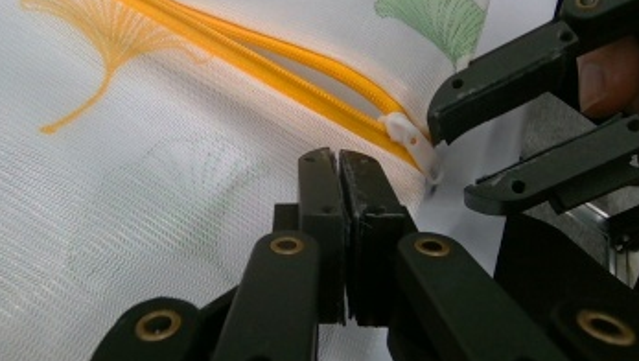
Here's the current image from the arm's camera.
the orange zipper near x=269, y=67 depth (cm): 12
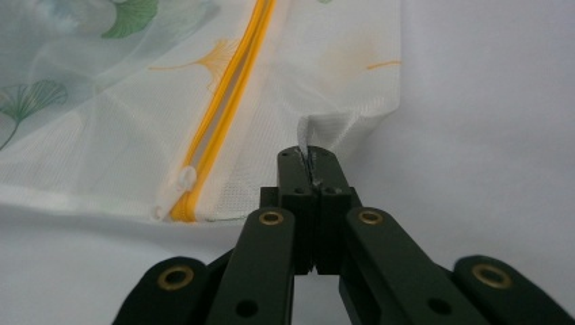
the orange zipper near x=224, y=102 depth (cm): 18
